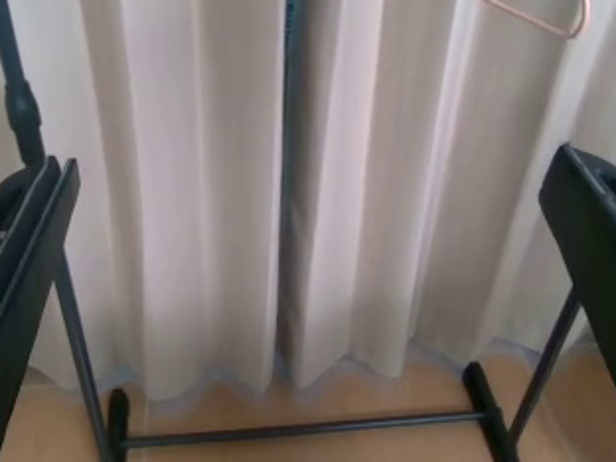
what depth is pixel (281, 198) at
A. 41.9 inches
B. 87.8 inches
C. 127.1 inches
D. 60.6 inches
A
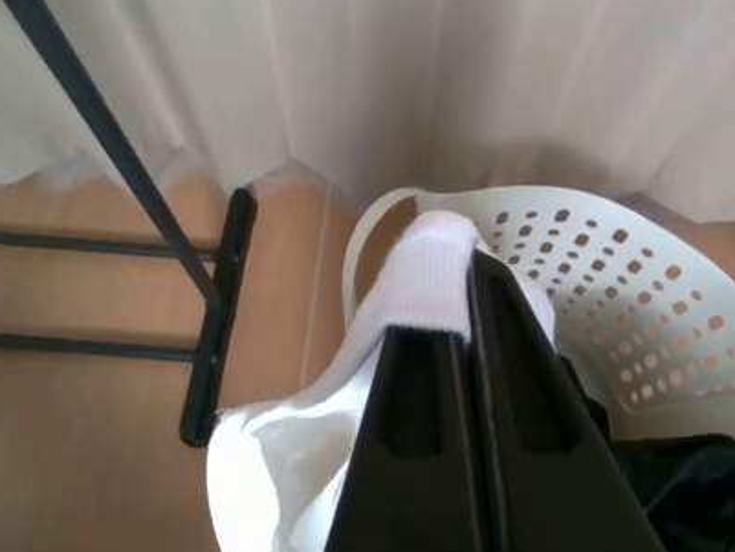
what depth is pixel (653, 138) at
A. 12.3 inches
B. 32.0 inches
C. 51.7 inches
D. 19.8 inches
B
